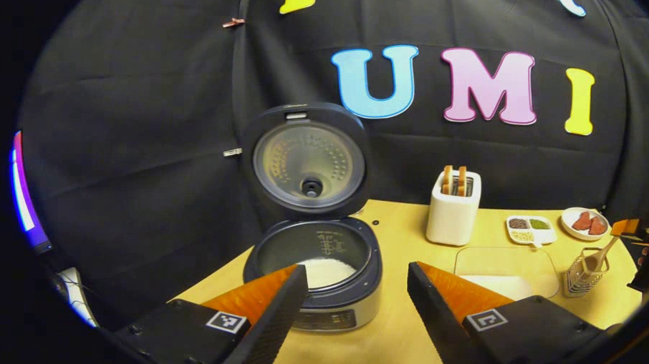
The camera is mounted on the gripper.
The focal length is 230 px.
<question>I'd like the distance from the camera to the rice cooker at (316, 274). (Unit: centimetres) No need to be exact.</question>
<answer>44</answer>
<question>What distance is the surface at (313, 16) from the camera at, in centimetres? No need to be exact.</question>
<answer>73</answer>
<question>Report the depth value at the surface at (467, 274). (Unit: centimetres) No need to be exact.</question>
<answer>40</answer>
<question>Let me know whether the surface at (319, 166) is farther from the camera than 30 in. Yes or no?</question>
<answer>no</answer>
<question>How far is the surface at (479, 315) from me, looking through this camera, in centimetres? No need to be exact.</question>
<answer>6</answer>
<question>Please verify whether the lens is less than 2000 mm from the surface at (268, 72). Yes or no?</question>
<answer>yes</answer>
